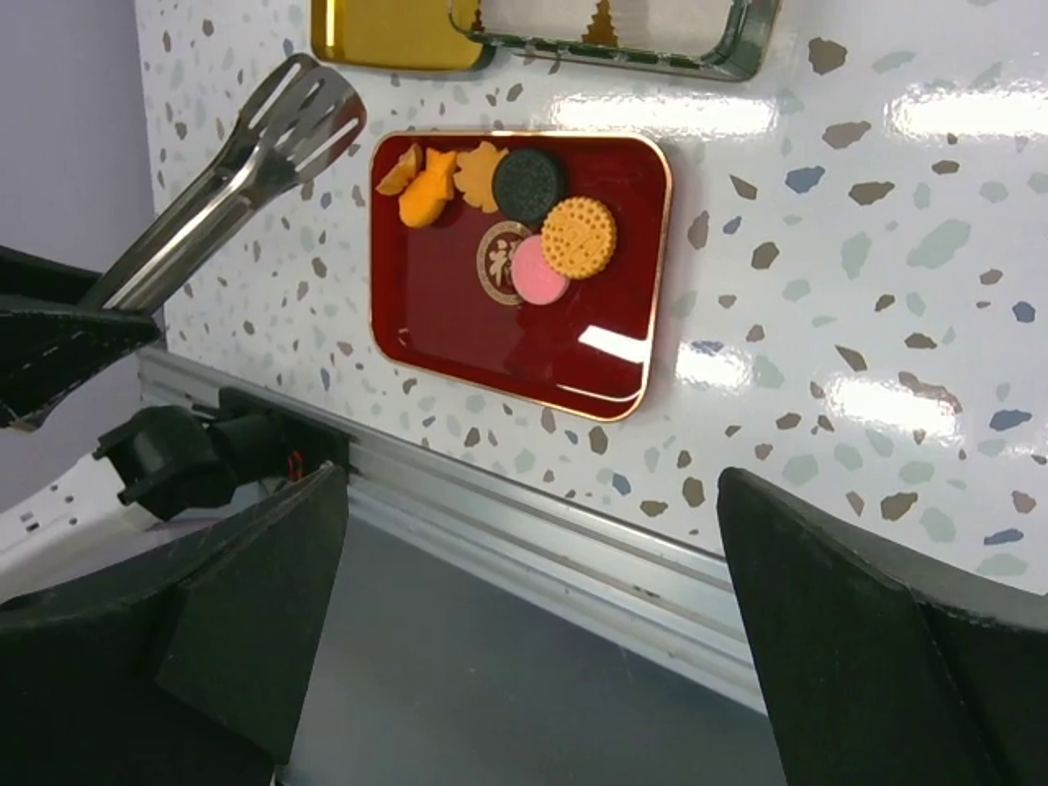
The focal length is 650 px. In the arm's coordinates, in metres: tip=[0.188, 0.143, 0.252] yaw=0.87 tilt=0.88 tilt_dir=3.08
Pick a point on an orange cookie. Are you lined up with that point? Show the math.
Orange cookie: at (580, 233)
Where the gripper would land if lowered straight down: (803, 360)
Error right in the image ≈ -0.128 m
Error up in the image ≈ 0.068 m
Image right, in the arm's axes = (cos(yaw), sin(yaw)) = (cos(0.87), sin(0.87)) = (0.645, 0.764)
Image up, in the arm's axes = (-sin(yaw), cos(yaw)) = (-0.764, 0.645)
Move = error right × image right + error up × image up = -0.128 × (0.645, 0.764) + 0.068 × (-0.764, 0.645) = (-0.135, -0.054) m
New position = tip + move = (0.188, 0.143) + (-0.135, -0.054) = (0.053, 0.089) m
Distance to move = √((-0.135)² + (-0.054)²) = 0.145 m
Lined up (within 0.02 m)? 0.145 ≥ 0.02, so no
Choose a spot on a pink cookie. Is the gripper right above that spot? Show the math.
Pink cookie: at (541, 285)
Where the gripper would land if lowered straight down: (803, 360)
Error right in the image ≈ -0.161 m
Error up in the image ≈ 0.036 m
Image right, in the arm's axes = (cos(yaw), sin(yaw)) = (cos(0.87), sin(0.87)) = (0.645, 0.764)
Image up, in the arm's axes = (-sin(yaw), cos(yaw)) = (-0.764, 0.645)
Move = error right × image right + error up × image up = -0.161 × (0.645, 0.764) + 0.036 × (-0.764, 0.645) = (-0.131, -0.100) m
New position = tip + move = (0.188, 0.143) + (-0.131, -0.100) = (0.057, 0.043) m
Distance to move = √((-0.131)² + (-0.100)²) = 0.165 m
Lined up (within 0.02 m)? 0.165 ≥ 0.02, so no
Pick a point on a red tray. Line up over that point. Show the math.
Red tray: at (577, 352)
Where the gripper would land if lowered straight down: (803, 360)
Error right in the image ≈ -0.140 m
Error up in the image ≈ -0.007 m
Image right, in the arm's axes = (cos(yaw), sin(yaw)) = (cos(0.87), sin(0.87)) = (0.645, 0.764)
Image up, in the arm's axes = (-sin(yaw), cos(yaw)) = (-0.764, 0.645)
Move = error right × image right + error up × image up = -0.140 × (0.645, 0.764) + (-0.007) × (-0.764, 0.645) = (-0.085, -0.111) m
New position = tip + move = (0.188, 0.143) + (-0.085, -0.111) = (0.103, 0.032) m
Distance to move = √((-0.085)² + (-0.111)²) = 0.140 m
Lined up before the move (within 0.02 m)? 0.140 ≥ 0.02, so no
